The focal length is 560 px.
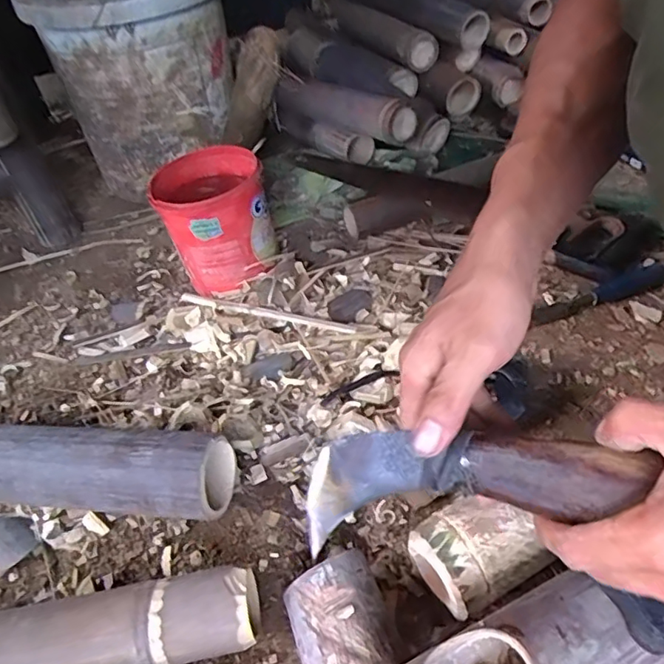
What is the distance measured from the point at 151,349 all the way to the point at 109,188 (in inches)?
15.97

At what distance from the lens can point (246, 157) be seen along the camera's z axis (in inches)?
28.48

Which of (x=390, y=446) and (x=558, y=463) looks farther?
(x=390, y=446)

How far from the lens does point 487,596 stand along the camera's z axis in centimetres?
41.3

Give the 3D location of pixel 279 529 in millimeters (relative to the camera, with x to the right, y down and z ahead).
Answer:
(-48, 180, 509)

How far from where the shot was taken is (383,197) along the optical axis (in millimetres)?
805

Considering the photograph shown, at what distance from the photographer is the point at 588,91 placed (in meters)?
0.34

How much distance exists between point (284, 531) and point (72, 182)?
779 millimetres

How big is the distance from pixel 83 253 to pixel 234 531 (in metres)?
0.55

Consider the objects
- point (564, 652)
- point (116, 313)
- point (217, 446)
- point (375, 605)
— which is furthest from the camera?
point (116, 313)

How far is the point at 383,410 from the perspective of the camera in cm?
59.3

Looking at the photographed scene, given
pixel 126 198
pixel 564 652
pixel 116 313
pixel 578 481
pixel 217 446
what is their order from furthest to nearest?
pixel 126 198 → pixel 116 313 → pixel 217 446 → pixel 564 652 → pixel 578 481

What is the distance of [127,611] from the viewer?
16.08 inches

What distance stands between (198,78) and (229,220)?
12.39 inches

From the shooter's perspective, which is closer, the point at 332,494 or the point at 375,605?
the point at 332,494

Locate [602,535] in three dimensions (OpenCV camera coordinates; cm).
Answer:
(12.1, 9.1, 25.0)

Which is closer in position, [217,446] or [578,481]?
[578,481]

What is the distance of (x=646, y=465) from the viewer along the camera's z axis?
262 mm

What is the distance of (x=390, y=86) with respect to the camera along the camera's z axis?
999 mm

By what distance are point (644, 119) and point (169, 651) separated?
0.43m

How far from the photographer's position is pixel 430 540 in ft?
1.38

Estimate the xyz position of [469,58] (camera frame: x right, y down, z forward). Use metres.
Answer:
(0.241, -0.479, 0.983)

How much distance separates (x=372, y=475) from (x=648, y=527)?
0.482 ft
